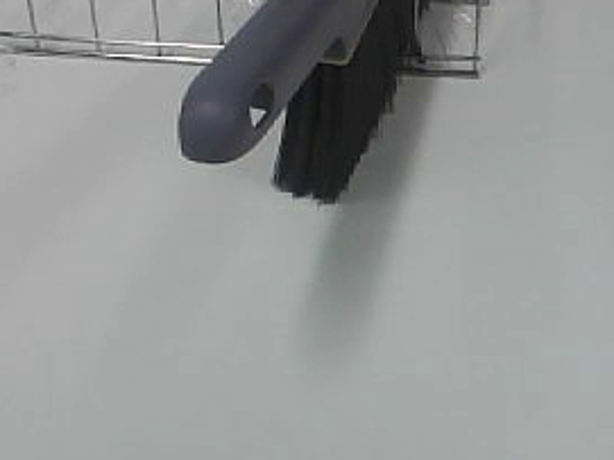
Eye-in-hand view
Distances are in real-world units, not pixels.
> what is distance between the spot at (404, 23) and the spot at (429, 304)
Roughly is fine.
The distance is about 20 centimeters.
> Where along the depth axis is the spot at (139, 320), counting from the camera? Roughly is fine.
The spot at (139, 320) sits about 51 centimeters away.
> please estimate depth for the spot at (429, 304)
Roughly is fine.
It's 51 centimeters away.
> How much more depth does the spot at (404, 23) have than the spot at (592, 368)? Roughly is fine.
Just about 16 centimeters.
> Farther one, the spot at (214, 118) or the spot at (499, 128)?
Farther: the spot at (499, 128)
